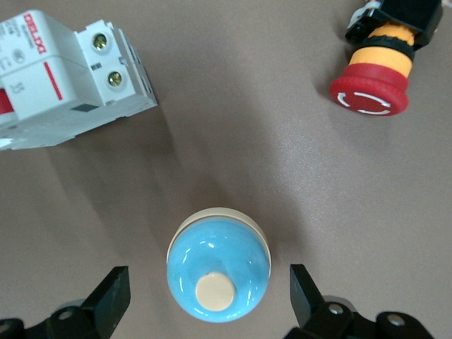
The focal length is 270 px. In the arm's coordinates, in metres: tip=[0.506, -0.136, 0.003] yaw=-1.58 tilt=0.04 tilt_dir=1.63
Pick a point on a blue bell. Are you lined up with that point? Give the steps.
Blue bell: pixel (217, 265)
Where the gripper would land: (209, 270)
Error right in the picture: about 0.007 m
Error up in the picture: about 0.015 m
Picture right, in the arm's axes = (cos(yaw), sin(yaw)) = (cos(-1.58), sin(-1.58)) = (-0.009, -1.000)
Picture up, in the arm's axes = (-sin(yaw), cos(yaw)) = (1.000, -0.009)
Move = error right * picture right + error up * picture up = 0.007 * (-0.009, -1.000) + 0.015 * (1.000, -0.009) = (0.015, -0.007) m
Goal = tip + move = (0.506, -0.136) + (0.015, -0.007) = (0.521, -0.143) m
Length of the move = sqrt(0.015^2 + (-0.007)^2) = 0.017 m
Lined up (within 0.02 m)? 0.017 < 0.02, so yes
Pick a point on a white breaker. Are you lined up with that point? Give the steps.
White breaker: pixel (63, 79)
Where the gripper would land: (209, 270)
Error right in the picture: about -0.049 m
Error up in the picture: about 0.102 m
Picture right, in the arm's axes = (cos(yaw), sin(yaw)) = (cos(-1.58), sin(-1.58)) = (-0.009, -1.000)
Picture up, in the arm's axes = (-sin(yaw), cos(yaw)) = (1.000, -0.009)
Move = error right * picture right + error up * picture up = -0.049 * (-0.009, -1.000) + 0.102 * (1.000, -0.009) = (0.102, 0.048) m
Goal = tip + move = (0.506, -0.136) + (0.102, 0.048) = (0.608, -0.088) m
Length of the move = sqrt(0.102^2 + 0.048^2) = 0.113 m
Lined up (within 0.02 m)? 0.113 >= 0.02, so no
